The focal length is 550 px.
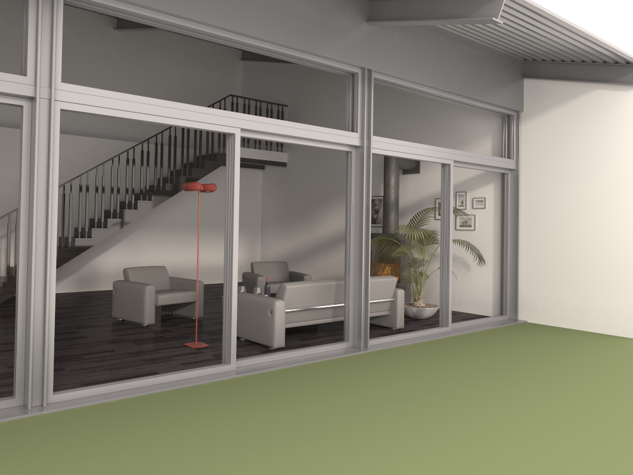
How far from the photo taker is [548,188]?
306 inches

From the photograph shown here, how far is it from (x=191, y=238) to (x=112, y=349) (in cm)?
639

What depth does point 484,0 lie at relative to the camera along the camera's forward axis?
491 cm

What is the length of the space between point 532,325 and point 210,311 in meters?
4.72

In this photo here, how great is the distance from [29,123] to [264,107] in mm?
9555

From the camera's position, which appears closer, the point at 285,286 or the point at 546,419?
the point at 546,419

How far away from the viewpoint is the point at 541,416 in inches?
155

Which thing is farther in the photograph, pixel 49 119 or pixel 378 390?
pixel 378 390

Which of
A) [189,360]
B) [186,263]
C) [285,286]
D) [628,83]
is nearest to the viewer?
[189,360]

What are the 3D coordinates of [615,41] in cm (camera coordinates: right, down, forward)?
(388, -227, 711)

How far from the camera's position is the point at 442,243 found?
7.11 metres

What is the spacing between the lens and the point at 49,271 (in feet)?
12.8

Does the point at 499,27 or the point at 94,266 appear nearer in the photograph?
the point at 499,27

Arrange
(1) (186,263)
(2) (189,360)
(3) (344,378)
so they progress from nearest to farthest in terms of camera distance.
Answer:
(3) (344,378), (2) (189,360), (1) (186,263)

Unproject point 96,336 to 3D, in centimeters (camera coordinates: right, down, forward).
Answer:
(-258, 141, 641)

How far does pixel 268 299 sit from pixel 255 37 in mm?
2708

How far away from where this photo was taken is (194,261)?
12115mm

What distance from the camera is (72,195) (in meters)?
10.5

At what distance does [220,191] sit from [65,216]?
341 centimetres

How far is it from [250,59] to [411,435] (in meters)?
11.8

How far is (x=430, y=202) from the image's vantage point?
9344 mm

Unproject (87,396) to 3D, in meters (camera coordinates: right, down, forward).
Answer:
(-1.73, 1.36, 4.13)

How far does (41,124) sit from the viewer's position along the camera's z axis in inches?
155
